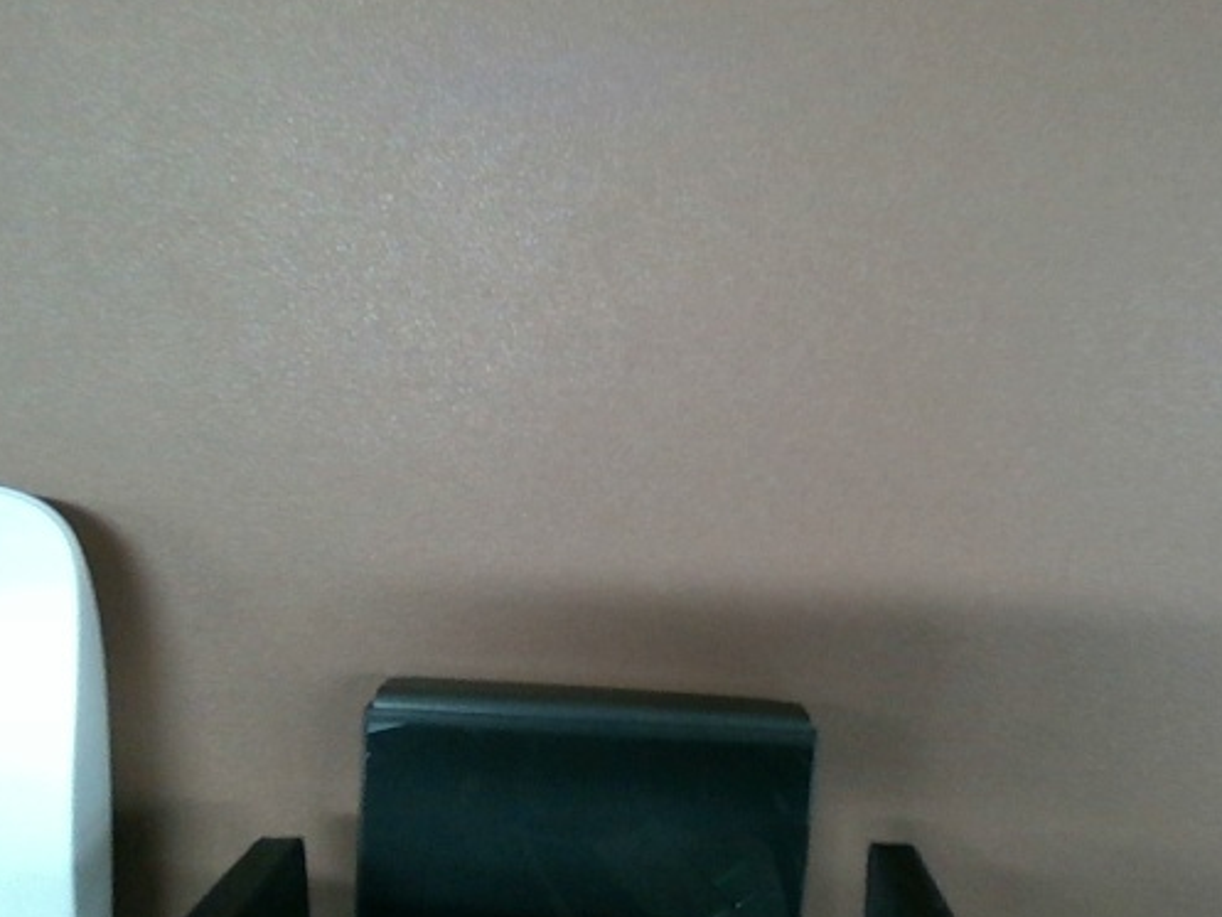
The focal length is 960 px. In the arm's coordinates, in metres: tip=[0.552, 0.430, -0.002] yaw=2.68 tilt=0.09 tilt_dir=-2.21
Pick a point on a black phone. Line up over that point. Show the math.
Black phone: at (583, 888)
Going straight down, the gripper lands at: (595, 866)
Offset right in the image ≈ -0.001 m
Offset up in the image ≈ 0.002 m
Image right, in the arm's axes = (cos(yaw), sin(yaw)) = (cos(2.68), sin(2.68)) = (-0.895, 0.445)
Image up, in the arm's axes = (-sin(yaw), cos(yaw)) = (-0.445, -0.895)
Move = offset right × image right + offset up × image up = -0.001 × (-0.895, 0.445) + 0.002 × (-0.445, -0.895) = (0.000, -0.002) m
Target = tip + move = (0.552, 0.430) + (0.000, -0.002) = (0.552, 0.428) m
Distance to move = √(0.000² + (-0.002)²) = 0.002 m
Already lined up (within 0.02 m)? 0.002 < 0.02, so yes
